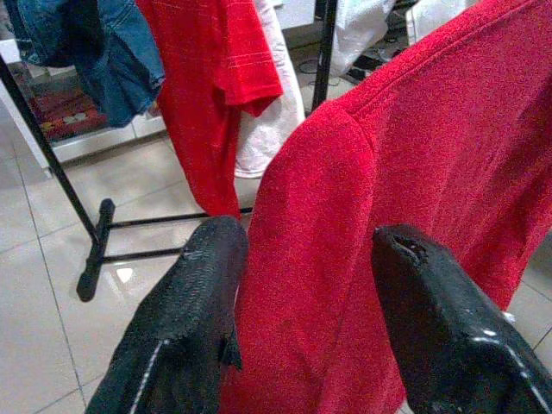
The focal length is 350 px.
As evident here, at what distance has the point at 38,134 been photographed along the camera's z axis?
787mm

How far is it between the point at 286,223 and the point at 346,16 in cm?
79.9

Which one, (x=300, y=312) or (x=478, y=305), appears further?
(x=300, y=312)

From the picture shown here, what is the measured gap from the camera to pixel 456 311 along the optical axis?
61 mm

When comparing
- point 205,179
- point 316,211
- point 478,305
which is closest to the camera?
point 478,305

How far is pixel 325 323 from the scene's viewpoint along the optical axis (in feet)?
0.464

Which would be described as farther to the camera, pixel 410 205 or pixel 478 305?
pixel 410 205

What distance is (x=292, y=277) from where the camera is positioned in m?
0.132

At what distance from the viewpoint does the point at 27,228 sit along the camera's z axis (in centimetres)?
110.5

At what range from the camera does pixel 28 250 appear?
104.0 cm

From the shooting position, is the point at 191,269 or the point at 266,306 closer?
the point at 191,269

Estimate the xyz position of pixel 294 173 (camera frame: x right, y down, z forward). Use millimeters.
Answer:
(5, -11, 122)

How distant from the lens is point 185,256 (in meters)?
0.076

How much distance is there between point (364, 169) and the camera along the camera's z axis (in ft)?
0.393

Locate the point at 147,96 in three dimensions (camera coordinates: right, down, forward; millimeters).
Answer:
(-244, -203, 647)

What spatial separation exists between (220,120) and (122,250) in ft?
1.899

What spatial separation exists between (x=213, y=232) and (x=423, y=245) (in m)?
0.049

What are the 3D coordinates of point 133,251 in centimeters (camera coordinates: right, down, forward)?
(-43.6, 13.5, 104.9)

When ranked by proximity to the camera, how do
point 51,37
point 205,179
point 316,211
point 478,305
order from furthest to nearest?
point 205,179 → point 51,37 → point 316,211 → point 478,305

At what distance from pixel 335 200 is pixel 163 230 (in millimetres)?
1067

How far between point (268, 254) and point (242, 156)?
626 mm

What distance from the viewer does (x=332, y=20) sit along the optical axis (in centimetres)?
76.3

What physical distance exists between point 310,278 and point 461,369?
0.255ft
